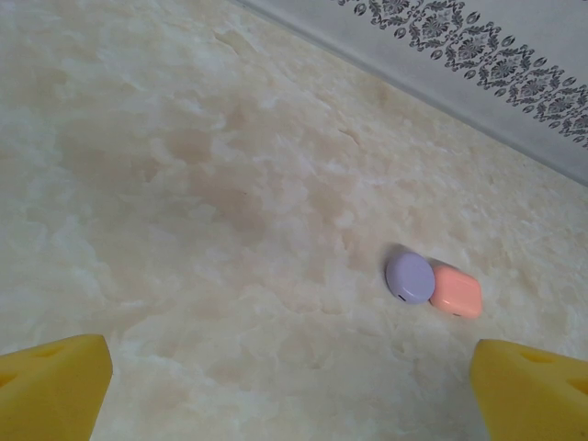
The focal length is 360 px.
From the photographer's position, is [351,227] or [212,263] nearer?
[212,263]

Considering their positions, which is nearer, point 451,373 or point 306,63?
point 451,373

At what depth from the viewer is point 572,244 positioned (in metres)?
0.51

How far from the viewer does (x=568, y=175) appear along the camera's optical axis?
63.2 centimetres

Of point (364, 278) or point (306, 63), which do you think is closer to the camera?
point (364, 278)

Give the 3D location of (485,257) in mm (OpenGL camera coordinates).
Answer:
(228, -39, -414)

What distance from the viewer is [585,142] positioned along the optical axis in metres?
0.57

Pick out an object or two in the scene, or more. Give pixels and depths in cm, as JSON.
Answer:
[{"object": "purple case", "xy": [411, 278], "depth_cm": 32.5}, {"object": "patterned wall", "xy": [478, 55], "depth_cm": 46.0}, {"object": "salmon-orange case", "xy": [457, 290], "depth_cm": 34.3}]

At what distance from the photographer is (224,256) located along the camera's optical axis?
0.908 ft

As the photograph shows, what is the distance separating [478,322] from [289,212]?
22.9 cm

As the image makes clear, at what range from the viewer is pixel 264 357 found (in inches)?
10.25

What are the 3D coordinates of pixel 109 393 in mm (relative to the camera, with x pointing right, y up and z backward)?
(-106, -101, -212)

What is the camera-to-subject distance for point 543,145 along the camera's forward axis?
58.2 centimetres

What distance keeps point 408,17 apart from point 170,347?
438 mm

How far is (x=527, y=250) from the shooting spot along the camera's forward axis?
0.46 m

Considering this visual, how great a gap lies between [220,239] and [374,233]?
0.506 feet

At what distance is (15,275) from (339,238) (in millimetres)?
242

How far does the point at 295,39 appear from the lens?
416 millimetres
